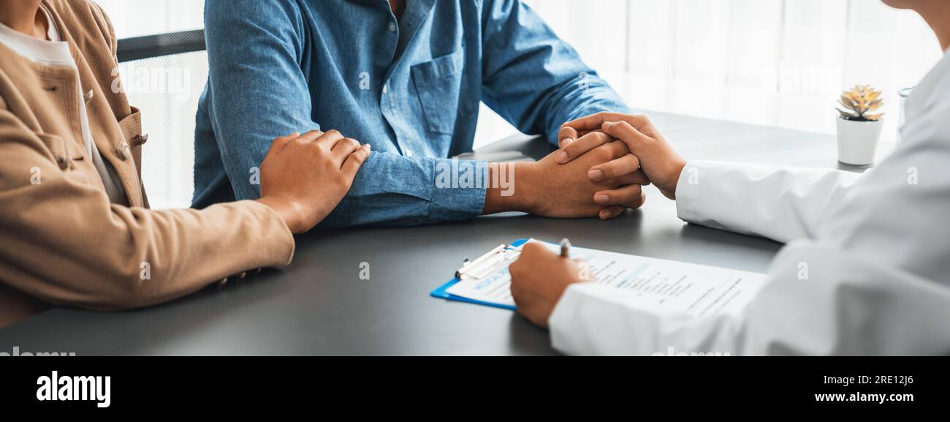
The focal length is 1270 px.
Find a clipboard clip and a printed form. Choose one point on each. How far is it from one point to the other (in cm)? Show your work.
Clipboard clip: pixel (487, 262), depth ≈ 129.1 cm
Printed form: pixel (635, 282), depth ≈ 123.4 cm
Difference across the image ≈ 14.4 cm
Depth difference = 129.1 - 123.4 = 5.7 cm
Distance = sqrt(difference across the image^2 + depth difference^2) = sqrt(14.4^2 + 5.7^2) = 15.5 cm
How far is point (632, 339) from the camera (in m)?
1.106
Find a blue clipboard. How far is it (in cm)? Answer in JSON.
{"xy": [459, 298], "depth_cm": 120.8}
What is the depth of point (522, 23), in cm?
186.2
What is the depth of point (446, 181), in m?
1.446
